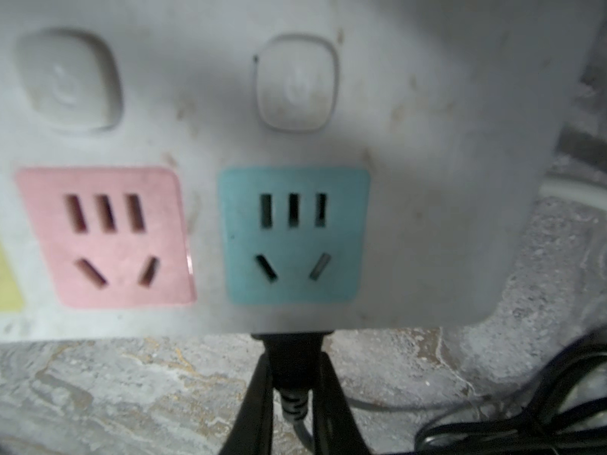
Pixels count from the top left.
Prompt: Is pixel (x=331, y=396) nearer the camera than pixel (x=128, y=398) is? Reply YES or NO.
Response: YES.

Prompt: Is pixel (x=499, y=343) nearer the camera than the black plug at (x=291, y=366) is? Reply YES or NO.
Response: NO.

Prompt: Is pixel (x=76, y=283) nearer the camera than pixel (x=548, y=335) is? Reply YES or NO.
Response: YES.

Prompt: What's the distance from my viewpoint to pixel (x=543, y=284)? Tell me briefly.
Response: Looks like 117 mm.

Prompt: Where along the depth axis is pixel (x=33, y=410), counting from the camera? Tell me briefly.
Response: Close to 116 mm.

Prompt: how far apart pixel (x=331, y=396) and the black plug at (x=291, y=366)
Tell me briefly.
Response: About 15 mm apart.

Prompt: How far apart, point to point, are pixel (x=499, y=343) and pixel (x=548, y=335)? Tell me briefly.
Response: About 24 mm, straight-line.

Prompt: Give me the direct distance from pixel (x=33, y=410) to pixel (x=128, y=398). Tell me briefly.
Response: Around 44 mm.

